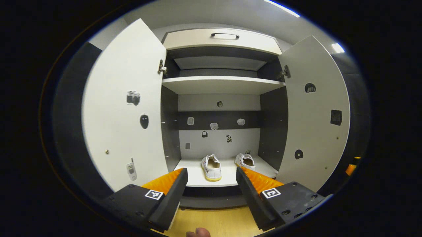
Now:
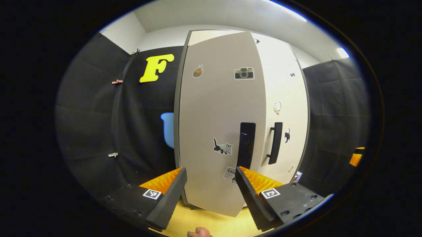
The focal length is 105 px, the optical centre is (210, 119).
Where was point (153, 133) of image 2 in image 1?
hidden
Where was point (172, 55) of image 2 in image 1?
hidden
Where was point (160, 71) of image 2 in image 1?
hidden
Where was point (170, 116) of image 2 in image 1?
hidden
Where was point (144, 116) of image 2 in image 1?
hidden
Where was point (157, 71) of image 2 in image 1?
hidden
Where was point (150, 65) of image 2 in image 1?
hidden
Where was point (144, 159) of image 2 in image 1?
hidden
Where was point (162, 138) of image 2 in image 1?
hidden
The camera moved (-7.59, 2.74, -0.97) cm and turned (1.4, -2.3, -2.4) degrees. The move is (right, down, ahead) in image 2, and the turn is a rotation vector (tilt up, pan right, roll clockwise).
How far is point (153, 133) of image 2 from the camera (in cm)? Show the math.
Same point in image 1: hidden, so can't triangulate
Depth by eye ≈ 71.3 cm
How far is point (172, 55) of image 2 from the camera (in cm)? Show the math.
Same point in image 1: hidden, so can't triangulate
Depth by eye ≈ 73.2 cm
